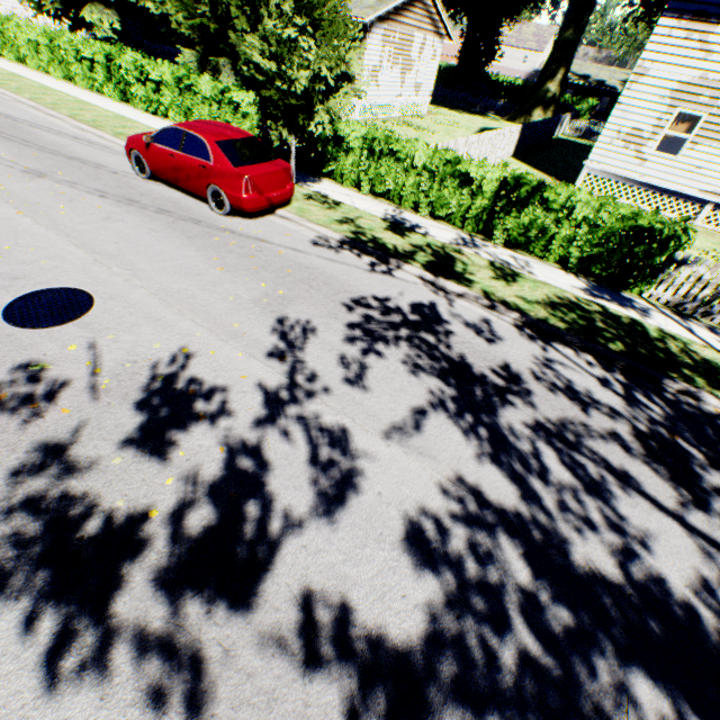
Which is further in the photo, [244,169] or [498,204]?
[498,204]

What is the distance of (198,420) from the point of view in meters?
4.46

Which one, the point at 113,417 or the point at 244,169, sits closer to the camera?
the point at 113,417

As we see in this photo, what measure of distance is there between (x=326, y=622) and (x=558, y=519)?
2.86m

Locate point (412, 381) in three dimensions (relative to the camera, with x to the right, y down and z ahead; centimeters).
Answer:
(81, 34, 557)

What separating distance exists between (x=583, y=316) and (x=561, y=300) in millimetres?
612

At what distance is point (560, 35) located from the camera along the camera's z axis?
93.2ft

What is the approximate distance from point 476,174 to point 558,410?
6.85 meters

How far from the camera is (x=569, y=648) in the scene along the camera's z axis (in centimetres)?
327

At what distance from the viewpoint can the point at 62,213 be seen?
7828mm

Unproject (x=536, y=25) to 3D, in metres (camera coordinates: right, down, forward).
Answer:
(37.44, -71.18, 76.56)

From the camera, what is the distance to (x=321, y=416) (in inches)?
188

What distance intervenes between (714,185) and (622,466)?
16.5 m

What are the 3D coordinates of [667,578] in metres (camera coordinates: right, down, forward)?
(3.32, 2.36, 3.89)

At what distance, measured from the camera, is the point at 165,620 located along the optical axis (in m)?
2.98

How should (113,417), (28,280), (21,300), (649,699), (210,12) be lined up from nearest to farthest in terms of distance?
(649,699) < (113,417) < (21,300) < (28,280) < (210,12)

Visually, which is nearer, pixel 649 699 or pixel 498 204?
pixel 649 699

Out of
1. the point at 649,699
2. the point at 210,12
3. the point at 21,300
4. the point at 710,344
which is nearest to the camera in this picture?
the point at 649,699

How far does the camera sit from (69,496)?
11.7ft

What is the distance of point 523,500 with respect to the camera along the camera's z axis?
14.2ft

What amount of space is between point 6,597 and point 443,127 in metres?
29.8

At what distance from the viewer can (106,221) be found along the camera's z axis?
788 cm

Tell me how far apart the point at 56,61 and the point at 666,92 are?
85.6 feet
